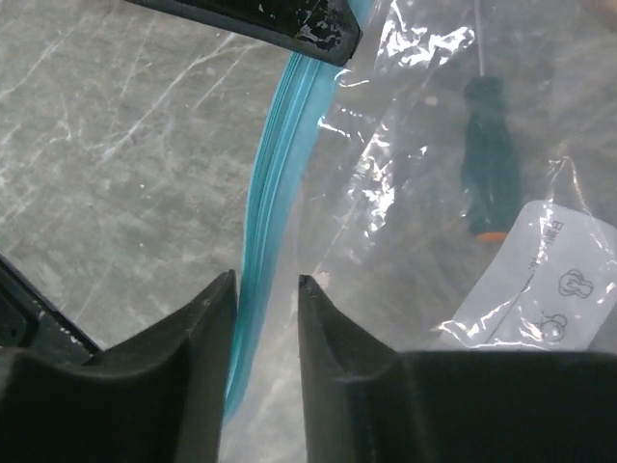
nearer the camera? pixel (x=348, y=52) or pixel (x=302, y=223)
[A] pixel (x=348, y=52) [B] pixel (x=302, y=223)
[A]
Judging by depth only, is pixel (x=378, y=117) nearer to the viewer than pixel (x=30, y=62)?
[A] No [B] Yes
[B]
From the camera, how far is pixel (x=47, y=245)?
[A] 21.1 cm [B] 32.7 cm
[B]
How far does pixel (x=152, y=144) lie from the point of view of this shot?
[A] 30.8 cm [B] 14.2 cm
[A]
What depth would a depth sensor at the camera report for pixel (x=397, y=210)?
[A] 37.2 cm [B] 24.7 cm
[B]
